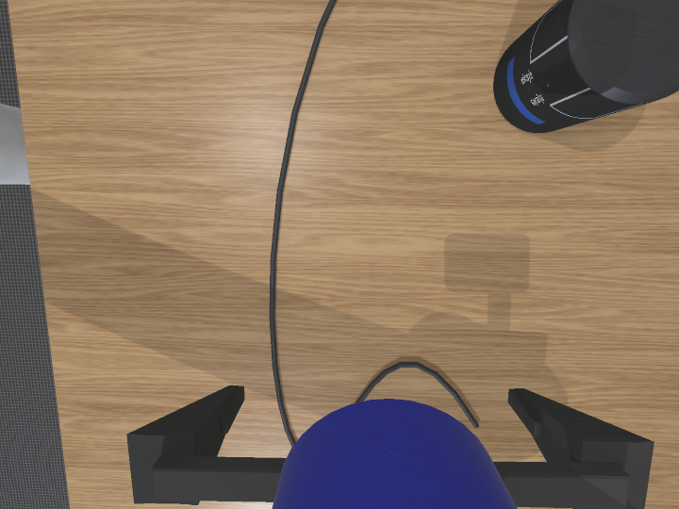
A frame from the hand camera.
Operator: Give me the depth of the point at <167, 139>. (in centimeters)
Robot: 30.7 centimeters
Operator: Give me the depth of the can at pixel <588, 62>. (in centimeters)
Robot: 18.7 centimeters
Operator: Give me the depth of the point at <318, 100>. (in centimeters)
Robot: 29.9 centimeters
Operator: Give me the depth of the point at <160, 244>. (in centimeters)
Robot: 32.2 centimeters
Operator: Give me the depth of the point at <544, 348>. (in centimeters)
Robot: 32.6 centimeters
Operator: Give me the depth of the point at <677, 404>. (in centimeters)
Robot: 33.0 centimeters
